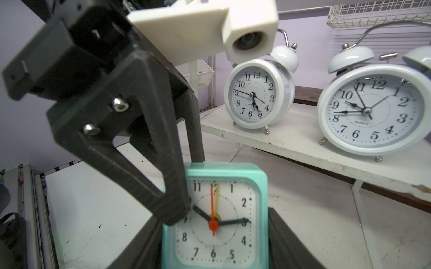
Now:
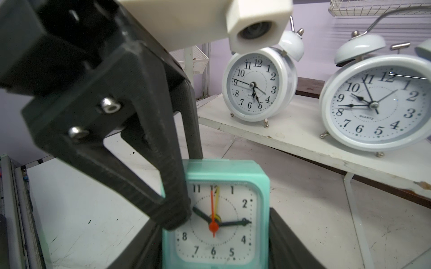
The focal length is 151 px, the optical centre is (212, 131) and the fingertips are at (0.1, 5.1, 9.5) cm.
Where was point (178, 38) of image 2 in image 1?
[182, 53]
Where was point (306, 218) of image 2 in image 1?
[312, 227]
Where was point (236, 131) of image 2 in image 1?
[238, 137]
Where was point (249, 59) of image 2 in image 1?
[248, 72]
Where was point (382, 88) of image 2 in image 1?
[374, 95]
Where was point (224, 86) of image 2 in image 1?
[226, 97]
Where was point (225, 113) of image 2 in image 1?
[228, 122]
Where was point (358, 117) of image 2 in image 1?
[354, 123]
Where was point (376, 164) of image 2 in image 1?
[374, 168]
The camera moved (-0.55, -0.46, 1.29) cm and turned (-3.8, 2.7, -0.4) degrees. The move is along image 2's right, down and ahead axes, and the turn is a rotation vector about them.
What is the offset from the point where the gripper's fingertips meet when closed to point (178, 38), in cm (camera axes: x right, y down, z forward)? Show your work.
Match in image 1: (182, 53)
Lens distortion: small
Corrected for the turn = (182, 53) rotated by (3.8, -2.7, 0.4) degrees = (174, 39)
Parallax in x = 174 - 178 = -4 px, too small to triangulate
Depth by eye: about 9.4 cm
Right of the camera: about -2.2 cm
Down from the camera: about -5.4 cm
From the fingertips = (right, down, depth) - fingertips = (-2.2, -5.4, 9.4) - (0.1, 5.1, 9.5) = (-2.3, -10.5, -0.1) cm
Would closing now pinch that exact spot? no
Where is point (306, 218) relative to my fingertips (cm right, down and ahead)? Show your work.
Match in image 1: (312, 227)
Lens distortion: small
Corrected for the turn = (312, 227) rotated by (3.8, -2.7, 0.4) degrees = (298, 212)
Parallax in x = 298 - 306 = -8 px, too small to triangulate
Depth by eye: about 27.3 cm
Right of the camera: about 16.9 cm
Down from the camera: about 14.7 cm
From the fingertips = (right, down, depth) - fingertips = (16.9, 14.7, 27.3) - (0.1, 5.1, 9.5) = (16.8, 9.6, 17.8) cm
Would closing now pinch that exact spot? no
